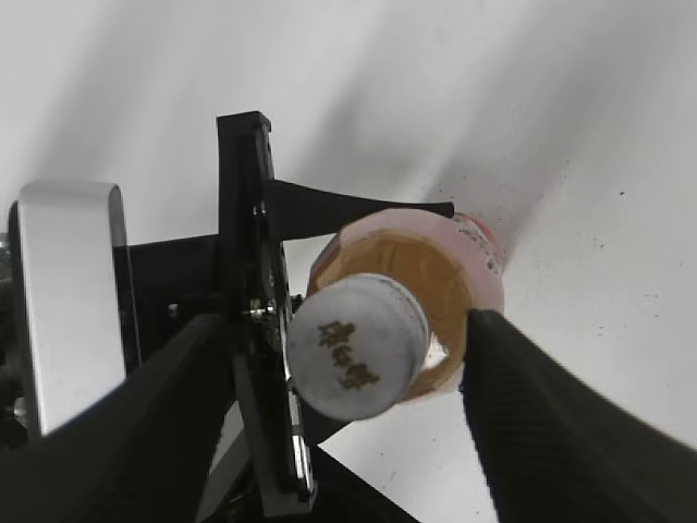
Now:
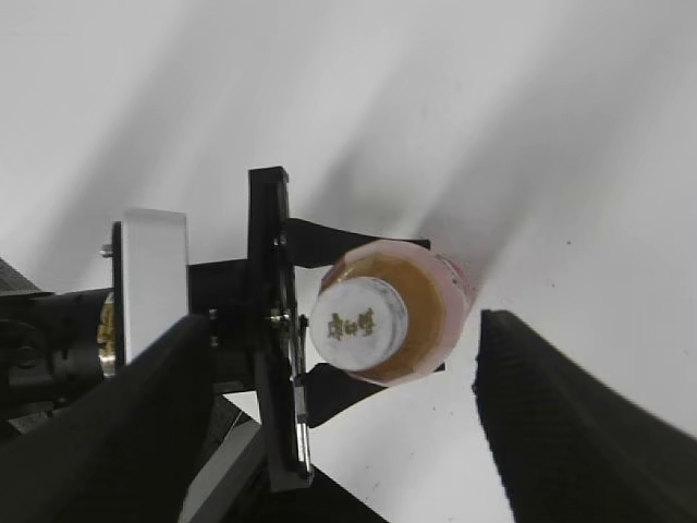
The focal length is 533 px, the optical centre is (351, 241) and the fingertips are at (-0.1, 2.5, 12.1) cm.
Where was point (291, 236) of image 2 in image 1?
[273, 204]
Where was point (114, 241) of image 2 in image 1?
[11, 229]
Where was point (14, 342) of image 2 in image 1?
out of view
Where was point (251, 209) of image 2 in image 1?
[221, 170]
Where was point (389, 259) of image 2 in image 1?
[399, 240]
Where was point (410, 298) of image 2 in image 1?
[426, 299]
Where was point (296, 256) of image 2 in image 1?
[281, 229]
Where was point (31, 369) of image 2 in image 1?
out of view
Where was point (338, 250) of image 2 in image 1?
[337, 218]
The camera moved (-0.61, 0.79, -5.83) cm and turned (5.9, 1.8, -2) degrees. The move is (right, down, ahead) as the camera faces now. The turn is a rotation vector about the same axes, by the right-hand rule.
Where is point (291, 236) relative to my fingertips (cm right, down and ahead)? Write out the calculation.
In image 1: (273, 204)
Lens distortion: small
With the camera's turn undone = (273, 204) rotated by (-5.9, -1.8, 2) degrees = (256, 256)
Disparity in x = 256 - 291 = -35 px
Pixels from centre = 256 - 351 = -95 px
Depth = (focal length × move right - pixels from centre × move ahead) / disparity = (533 × (-0.61) - (-95) × (-5.83)) / (-35) = (-325.13 - 553.85) / (-35) = -878.98 / (-35) = 25.1 cm
Right of the camera = (x - centre x) × depth / focal length = (291 - 351) × 25.1 / 533 = -2.8 cm
Down from the camera = (y - centre y) × depth / focal length = (236 - 241) × 25.1 / 533 = -0.2 cm
Offset = (right, down, depth) - fingertips = (-2.8, -0.2, 25.1) - (-0.1, 2.5, 12.1) = (-2.7, -2.7, 13.0) cm
Would closing now pinch that exact spot? no
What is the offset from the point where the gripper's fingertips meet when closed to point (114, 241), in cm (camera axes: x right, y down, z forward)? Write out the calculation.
In image 1: (11, 229)
Lens distortion: small
With the camera's turn undone = (11, 229) rotated by (-5.9, -1.8, 2) degrees = (-14, 272)
Disparity in x = -14 - 114 = -128 px
Pixels from centre = -14 - 351 = -365 px
Depth = (focal length × move right - pixels from centre × move ahead) / disparity = (533 × (-0.61) - (-365) × (-5.83)) / (-128) = (-325.13 - 2127.95) / (-128) = -2453.08 / (-128) = 19.2 cm
Right of the camera = (x - centre x) × depth / focal length = (114 - 351) × 19.2 / 533 = -8.5 cm
Down from the camera = (y - centre y) × depth / focal length = (241 - 241) × 19.2 / 533 = 0.0 cm
Offset = (right, down, depth) - fingertips = (-8.5, 0.0, 19.2) - (-0.1, 2.5, 12.1) = (-8.4, -2.5, 7.1) cm
Would closing now pinch that exact spot? no
